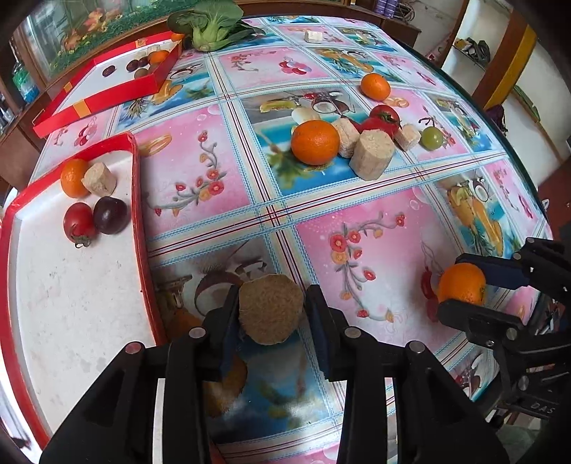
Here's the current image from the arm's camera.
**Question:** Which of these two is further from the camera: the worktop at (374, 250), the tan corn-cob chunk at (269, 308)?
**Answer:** The worktop

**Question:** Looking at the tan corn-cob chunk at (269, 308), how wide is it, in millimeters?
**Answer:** 31 mm

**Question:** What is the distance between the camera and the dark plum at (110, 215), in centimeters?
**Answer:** 11.9 cm

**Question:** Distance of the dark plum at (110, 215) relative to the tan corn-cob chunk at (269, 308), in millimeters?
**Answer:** 121 mm

